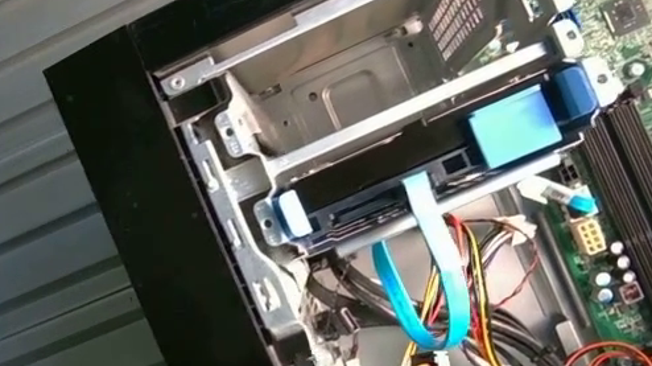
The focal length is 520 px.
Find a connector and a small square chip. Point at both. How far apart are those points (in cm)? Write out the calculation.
Connector: at (586, 230), depth ≈ 30.1 cm
Small square chip: at (624, 12), depth ≈ 30.5 cm
Offset in the image plane ≈ 13.1 cm
Depth offset = 30.5 - 30.1 = 0.4 cm
Total distance = √(offset in the image plane² + depth offset²) = √(13.1² + 0.4²) = 13.1 cm
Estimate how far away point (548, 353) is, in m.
0.275
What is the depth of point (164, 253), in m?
0.178
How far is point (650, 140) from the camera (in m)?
0.301
